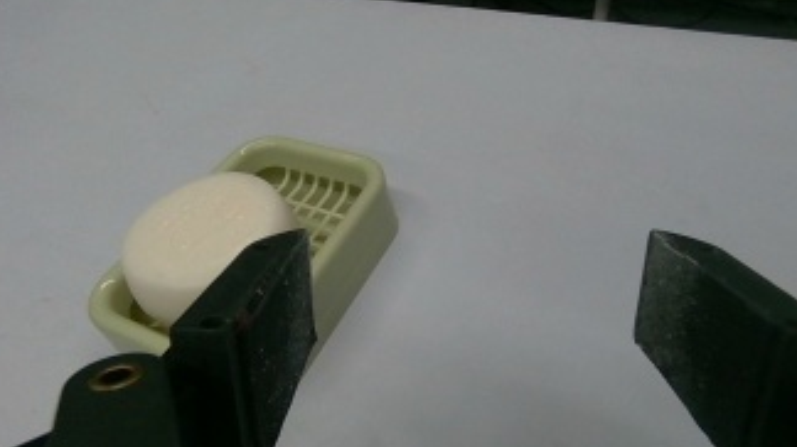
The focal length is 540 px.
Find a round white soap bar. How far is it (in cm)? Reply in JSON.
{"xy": [227, 209], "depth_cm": 20.5}
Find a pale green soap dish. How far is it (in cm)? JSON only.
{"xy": [330, 180], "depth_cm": 25.9}
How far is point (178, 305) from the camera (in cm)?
18.7
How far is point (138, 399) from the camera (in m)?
0.062
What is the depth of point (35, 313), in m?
0.250
